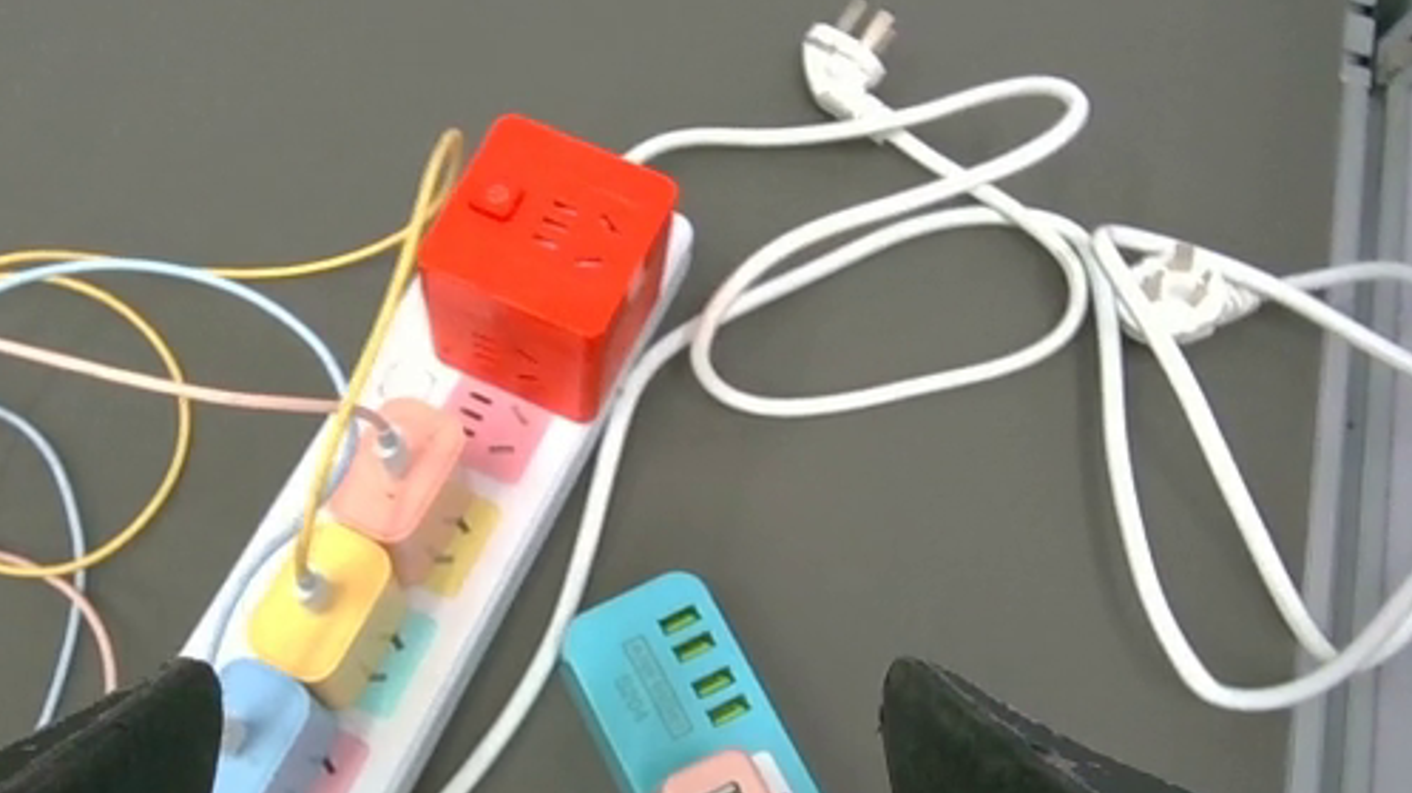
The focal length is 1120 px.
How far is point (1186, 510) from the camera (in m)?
0.397
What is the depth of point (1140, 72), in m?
0.460
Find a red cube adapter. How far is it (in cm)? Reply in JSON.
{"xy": [541, 257], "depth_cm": 31.7}
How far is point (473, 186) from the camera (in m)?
0.321
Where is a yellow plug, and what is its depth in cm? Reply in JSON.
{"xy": [328, 643], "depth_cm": 29.6}
